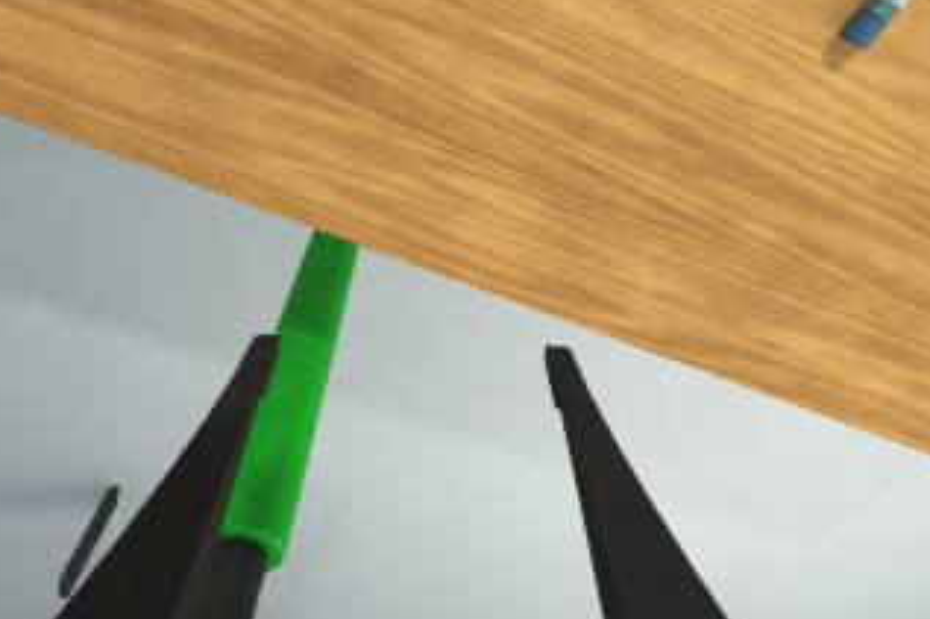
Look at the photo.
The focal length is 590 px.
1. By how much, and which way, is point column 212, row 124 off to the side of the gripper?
That's 5.0 in to the left.
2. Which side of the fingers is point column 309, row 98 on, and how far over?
Best guess: 2.6 in to the left.
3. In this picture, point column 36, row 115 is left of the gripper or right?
That's left.
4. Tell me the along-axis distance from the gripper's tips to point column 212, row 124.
Point column 212, row 124: 9.1 in.
